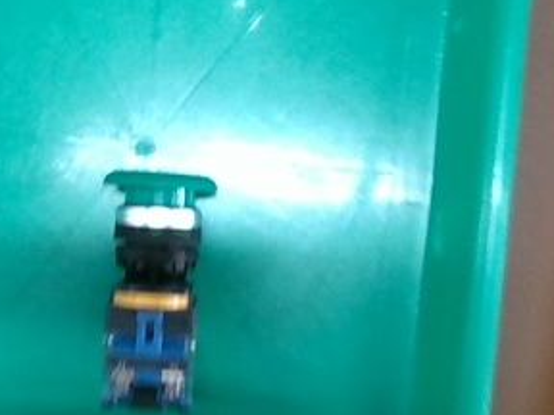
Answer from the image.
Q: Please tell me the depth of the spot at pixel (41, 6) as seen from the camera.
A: 10.5 inches, roughly.
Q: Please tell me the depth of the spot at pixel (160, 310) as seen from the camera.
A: 9.2 inches, roughly.
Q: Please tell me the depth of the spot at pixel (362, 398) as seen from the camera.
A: 10.9 inches, roughly.
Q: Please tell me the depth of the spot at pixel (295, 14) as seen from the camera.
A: 10.9 inches, roughly.
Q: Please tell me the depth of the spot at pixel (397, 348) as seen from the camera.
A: 10.9 inches, roughly.
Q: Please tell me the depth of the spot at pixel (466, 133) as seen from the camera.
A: 10.7 inches, roughly.
